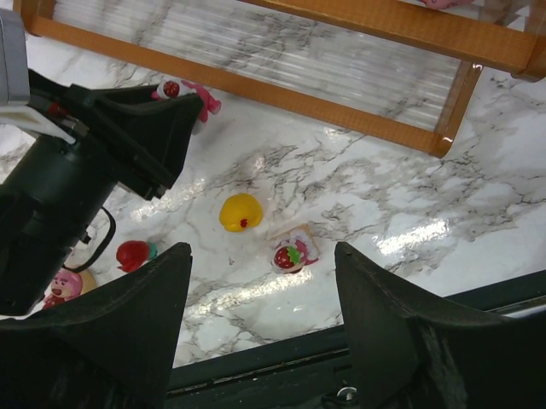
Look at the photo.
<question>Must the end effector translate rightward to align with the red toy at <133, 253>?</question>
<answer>No</answer>
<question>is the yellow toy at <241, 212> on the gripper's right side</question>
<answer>No</answer>
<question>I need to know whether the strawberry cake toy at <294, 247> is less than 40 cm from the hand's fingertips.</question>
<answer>Yes</answer>
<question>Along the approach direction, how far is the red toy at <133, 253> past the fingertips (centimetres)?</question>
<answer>11.9 cm</answer>
